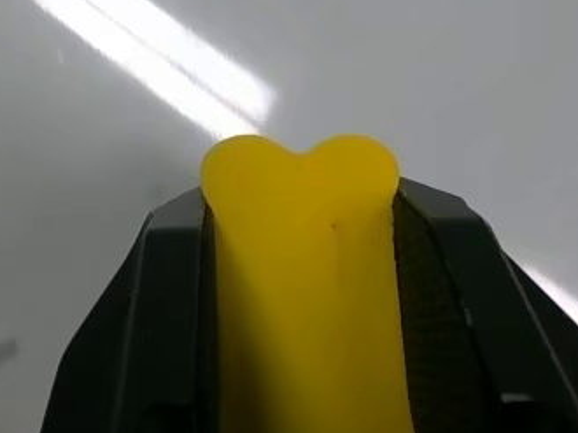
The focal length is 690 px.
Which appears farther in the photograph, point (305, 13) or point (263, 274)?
point (305, 13)

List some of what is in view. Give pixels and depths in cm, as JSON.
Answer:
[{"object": "yellow eraser", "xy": [310, 325], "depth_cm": 8.9}]

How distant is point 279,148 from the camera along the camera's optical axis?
96 mm

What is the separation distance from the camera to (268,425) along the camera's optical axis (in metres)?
0.086

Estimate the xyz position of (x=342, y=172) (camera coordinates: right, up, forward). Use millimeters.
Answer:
(7, 6, 95)

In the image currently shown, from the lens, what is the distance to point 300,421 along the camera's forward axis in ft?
0.282

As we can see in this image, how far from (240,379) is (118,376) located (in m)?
0.025

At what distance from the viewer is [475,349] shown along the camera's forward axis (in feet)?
0.222

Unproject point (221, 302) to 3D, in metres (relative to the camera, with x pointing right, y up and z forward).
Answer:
(-0.009, -0.011, 0.089)

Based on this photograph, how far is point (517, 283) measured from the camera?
75 mm

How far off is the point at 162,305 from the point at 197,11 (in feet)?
0.309

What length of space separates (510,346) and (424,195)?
2.8 centimetres

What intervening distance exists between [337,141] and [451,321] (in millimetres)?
34

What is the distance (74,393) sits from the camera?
2.53 inches

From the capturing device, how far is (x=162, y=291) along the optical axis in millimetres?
71

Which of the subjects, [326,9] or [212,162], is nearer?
[212,162]

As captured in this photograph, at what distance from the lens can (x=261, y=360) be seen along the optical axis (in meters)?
0.087
